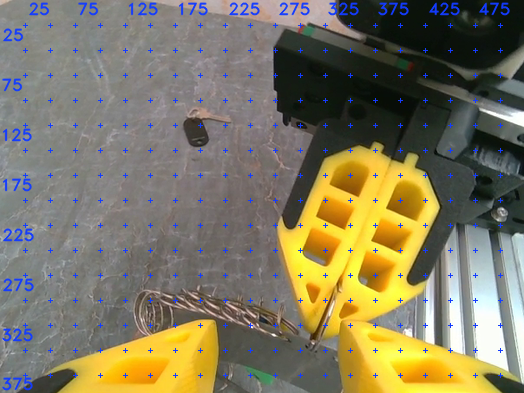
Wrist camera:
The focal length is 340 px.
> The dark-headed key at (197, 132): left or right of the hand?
left
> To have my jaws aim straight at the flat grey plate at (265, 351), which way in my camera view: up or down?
down
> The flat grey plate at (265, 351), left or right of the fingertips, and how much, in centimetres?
0.5 cm left
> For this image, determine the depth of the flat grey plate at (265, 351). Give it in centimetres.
13.1 cm
